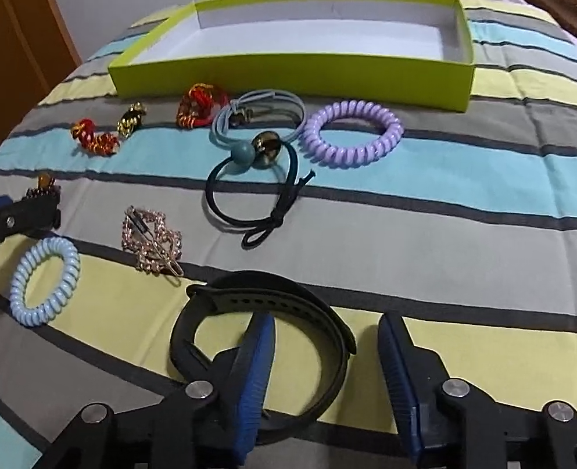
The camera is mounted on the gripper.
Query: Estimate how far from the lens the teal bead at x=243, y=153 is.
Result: about 7.1 inches
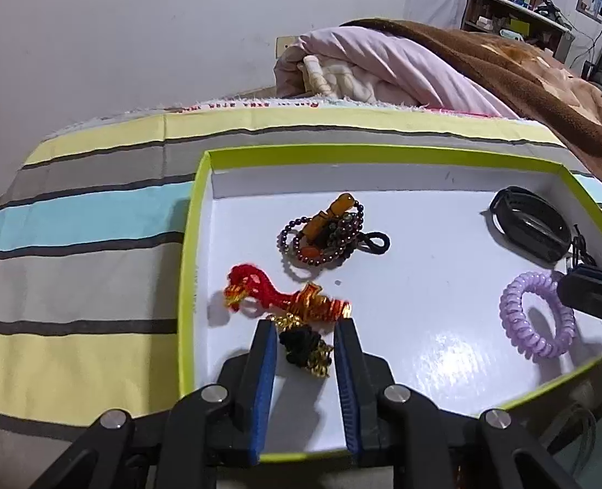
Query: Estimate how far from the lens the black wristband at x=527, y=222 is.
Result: about 6.9 inches
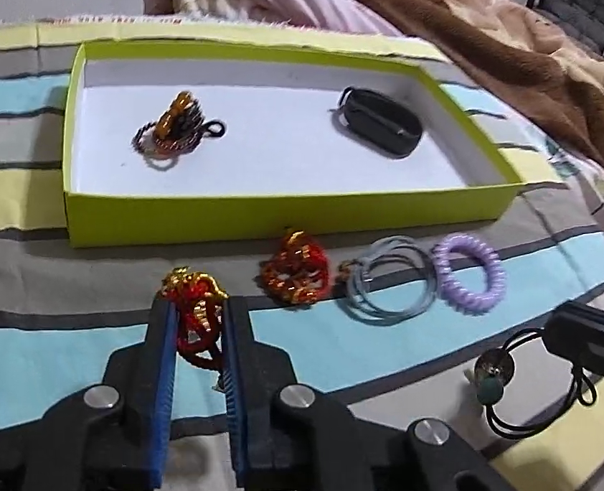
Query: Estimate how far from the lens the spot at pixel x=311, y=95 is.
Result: about 12.7 inches
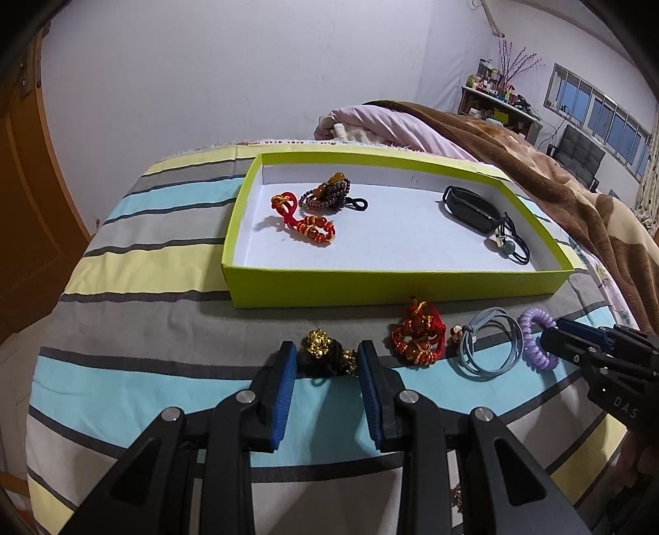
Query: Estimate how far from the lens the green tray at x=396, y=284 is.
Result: about 5.0 inches
